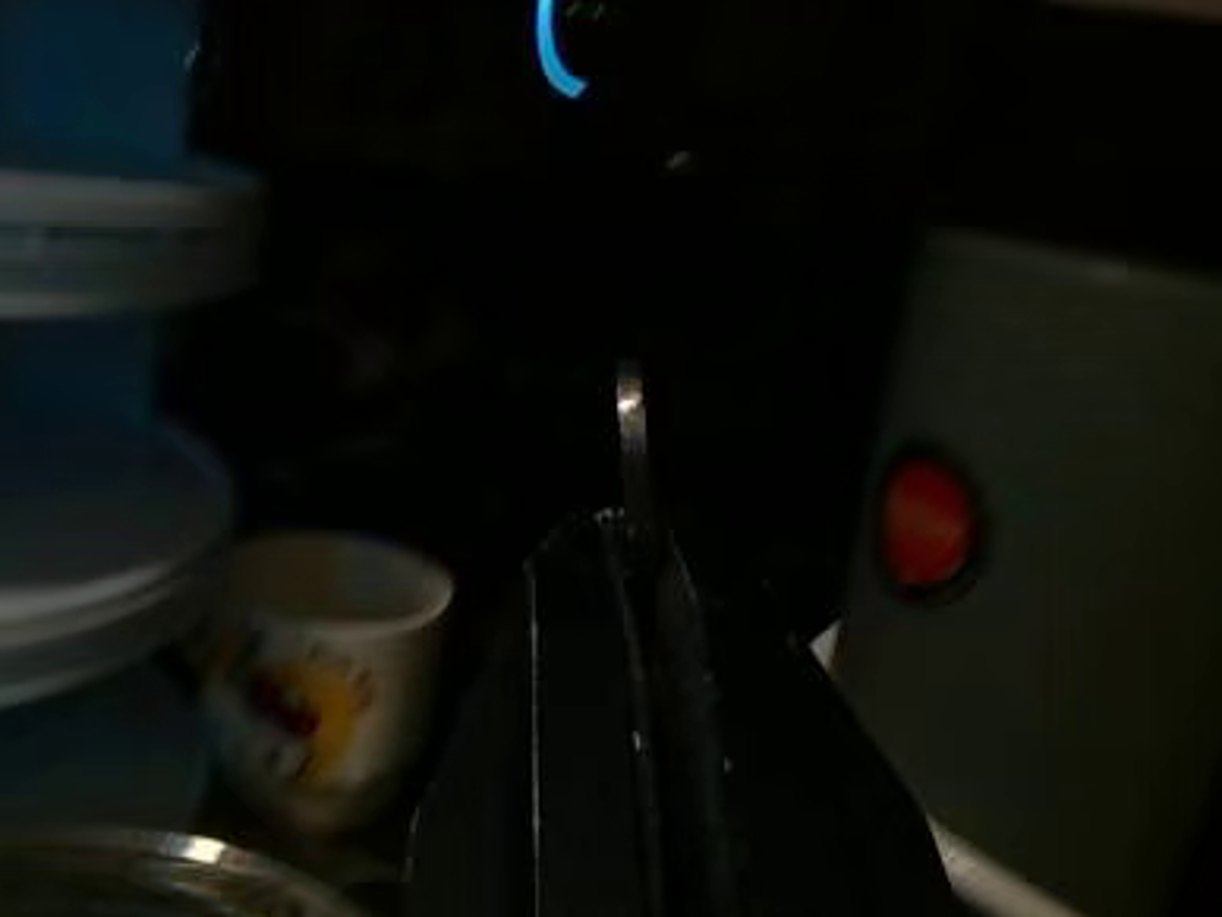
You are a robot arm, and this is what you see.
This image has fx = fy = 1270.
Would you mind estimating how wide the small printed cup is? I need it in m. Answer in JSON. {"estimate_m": 0.077}
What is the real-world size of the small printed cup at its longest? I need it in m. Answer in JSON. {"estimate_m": 0.108}
